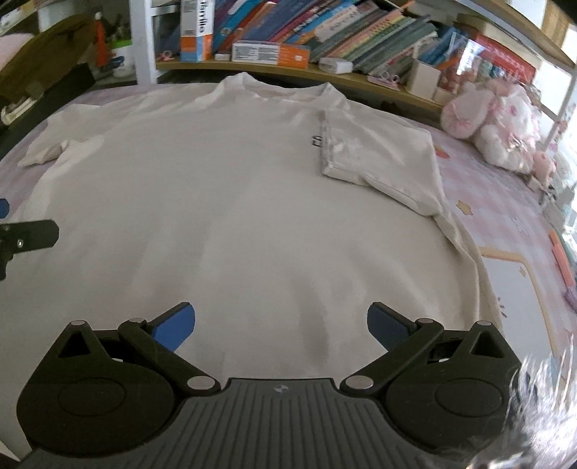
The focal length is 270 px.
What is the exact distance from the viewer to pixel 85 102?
0.39 m

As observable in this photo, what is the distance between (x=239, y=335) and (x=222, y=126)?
25.9 centimetres

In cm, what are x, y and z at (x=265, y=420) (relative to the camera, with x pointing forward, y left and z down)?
(4.4, 0.3, 3.5)

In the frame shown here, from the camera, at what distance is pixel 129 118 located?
1.066 ft

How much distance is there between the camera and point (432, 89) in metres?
0.40

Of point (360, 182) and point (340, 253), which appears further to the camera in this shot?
point (360, 182)

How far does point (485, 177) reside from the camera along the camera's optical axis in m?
0.34

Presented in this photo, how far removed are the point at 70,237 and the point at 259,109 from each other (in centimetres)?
29.0

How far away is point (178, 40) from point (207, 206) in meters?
0.47

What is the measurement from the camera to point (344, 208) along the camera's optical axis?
0.781 ft

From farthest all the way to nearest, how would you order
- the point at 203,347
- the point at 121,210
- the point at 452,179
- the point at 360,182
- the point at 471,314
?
the point at 452,179 → the point at 360,182 → the point at 121,210 → the point at 471,314 → the point at 203,347

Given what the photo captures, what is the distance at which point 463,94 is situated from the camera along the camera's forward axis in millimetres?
367

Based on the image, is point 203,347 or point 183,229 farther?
point 183,229

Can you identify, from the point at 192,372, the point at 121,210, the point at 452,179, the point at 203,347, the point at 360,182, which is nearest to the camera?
the point at 192,372

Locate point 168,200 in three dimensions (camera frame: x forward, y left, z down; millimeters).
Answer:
(223, 98, -35)

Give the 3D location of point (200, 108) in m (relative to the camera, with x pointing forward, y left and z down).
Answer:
(0.348, 0.115, -0.191)

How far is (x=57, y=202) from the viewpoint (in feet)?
0.69

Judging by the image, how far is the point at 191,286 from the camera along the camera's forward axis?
0.17m

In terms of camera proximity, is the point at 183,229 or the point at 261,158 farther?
the point at 261,158

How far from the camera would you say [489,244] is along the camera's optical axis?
0.24 meters

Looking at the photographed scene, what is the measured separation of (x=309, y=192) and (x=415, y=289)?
12.8 centimetres

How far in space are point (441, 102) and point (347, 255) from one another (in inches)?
17.60

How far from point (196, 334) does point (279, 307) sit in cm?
5.5
